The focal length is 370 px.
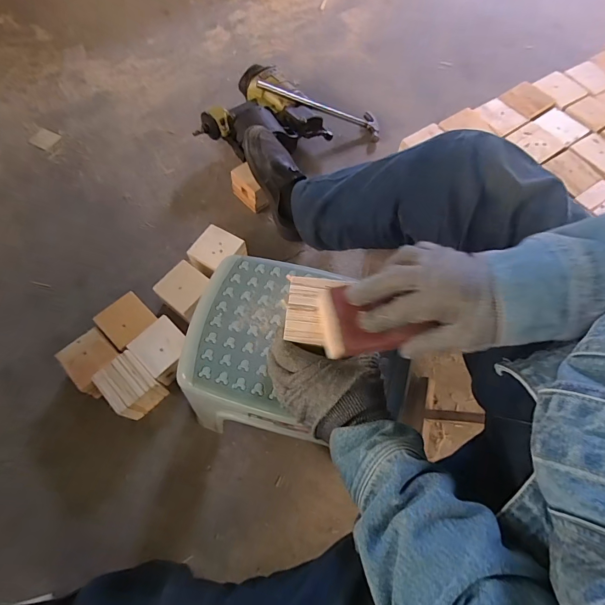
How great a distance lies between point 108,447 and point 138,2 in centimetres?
148.1

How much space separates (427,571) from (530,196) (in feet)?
1.338

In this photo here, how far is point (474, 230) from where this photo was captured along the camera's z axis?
18.06 inches

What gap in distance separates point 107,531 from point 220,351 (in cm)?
47.2

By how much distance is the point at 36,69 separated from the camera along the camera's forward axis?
1190mm

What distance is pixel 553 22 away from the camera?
4.543ft

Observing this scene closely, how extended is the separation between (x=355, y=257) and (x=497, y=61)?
105.0 centimetres

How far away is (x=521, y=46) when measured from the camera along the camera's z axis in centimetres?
131.9

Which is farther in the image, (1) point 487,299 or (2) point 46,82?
(2) point 46,82

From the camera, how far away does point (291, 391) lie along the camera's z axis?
41.3 cm

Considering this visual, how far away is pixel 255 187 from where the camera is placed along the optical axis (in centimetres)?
89.8

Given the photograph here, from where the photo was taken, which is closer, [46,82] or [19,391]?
[19,391]

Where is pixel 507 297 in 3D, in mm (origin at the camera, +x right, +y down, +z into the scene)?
(179, -4, 319)

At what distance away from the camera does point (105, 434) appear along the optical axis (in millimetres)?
739

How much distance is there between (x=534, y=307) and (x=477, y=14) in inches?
64.87

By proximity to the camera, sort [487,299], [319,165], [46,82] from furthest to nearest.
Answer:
[46,82] → [319,165] → [487,299]

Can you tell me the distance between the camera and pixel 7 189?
3.210 ft

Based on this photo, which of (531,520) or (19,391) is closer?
(531,520)

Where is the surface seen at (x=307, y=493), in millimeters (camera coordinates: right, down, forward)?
(9, 367, 702)

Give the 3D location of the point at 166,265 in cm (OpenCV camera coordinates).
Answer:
(-33.2, -9.2, 89.6)

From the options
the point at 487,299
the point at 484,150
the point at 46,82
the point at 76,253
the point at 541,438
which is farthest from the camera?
the point at 46,82

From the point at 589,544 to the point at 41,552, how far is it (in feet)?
2.768

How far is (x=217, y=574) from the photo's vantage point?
648 millimetres
